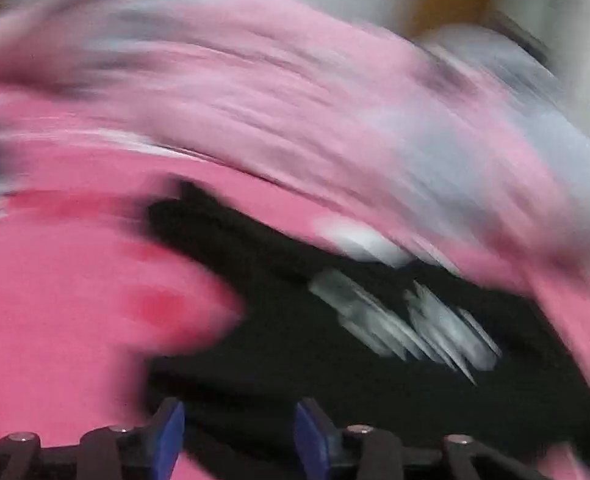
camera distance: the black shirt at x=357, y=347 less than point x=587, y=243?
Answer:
yes
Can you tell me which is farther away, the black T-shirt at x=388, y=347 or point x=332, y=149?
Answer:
point x=332, y=149
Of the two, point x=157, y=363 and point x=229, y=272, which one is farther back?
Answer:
point x=229, y=272
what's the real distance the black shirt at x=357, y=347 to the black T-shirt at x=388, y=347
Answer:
3.2 centimetres
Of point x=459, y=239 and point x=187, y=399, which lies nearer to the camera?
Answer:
point x=187, y=399
